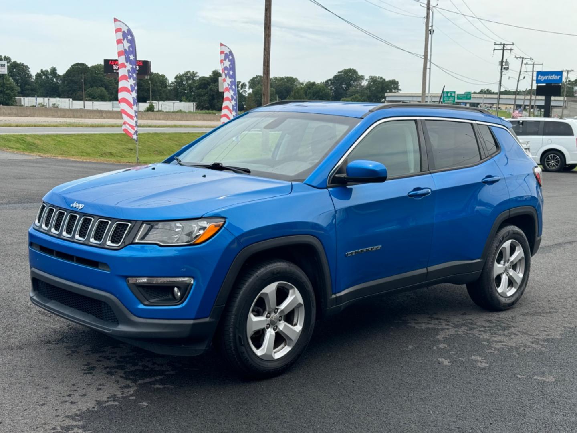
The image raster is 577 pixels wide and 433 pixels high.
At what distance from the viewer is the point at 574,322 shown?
19.1ft

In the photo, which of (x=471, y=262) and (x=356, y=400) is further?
(x=471, y=262)

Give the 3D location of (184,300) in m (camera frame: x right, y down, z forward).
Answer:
(-0.60, 0.49, 3.78)

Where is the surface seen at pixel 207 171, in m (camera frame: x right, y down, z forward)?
(-0.60, -0.33, 4.80)

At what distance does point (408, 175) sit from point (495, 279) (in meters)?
1.63

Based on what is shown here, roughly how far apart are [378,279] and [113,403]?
82.4 inches

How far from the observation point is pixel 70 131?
39625mm

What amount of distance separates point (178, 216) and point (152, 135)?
4136 cm

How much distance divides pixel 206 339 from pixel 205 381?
17.0 inches

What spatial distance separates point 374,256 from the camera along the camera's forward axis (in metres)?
4.75

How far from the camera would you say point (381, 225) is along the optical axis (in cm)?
475

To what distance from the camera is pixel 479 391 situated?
420 centimetres

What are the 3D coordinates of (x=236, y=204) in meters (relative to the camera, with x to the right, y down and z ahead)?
(-0.32, -0.07, 3.97)

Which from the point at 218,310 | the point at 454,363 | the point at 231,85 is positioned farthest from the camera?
the point at 231,85

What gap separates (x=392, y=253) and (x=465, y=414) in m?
1.39

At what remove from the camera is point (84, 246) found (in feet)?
12.9

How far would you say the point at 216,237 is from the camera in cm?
381

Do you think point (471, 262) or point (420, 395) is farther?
point (471, 262)

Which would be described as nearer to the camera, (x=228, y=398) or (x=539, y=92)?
(x=228, y=398)

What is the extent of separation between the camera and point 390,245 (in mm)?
4852

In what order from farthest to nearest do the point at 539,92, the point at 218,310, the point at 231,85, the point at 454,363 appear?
the point at 539,92 → the point at 231,85 → the point at 454,363 → the point at 218,310

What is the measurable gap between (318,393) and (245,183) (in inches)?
56.7

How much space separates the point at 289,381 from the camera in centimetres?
428
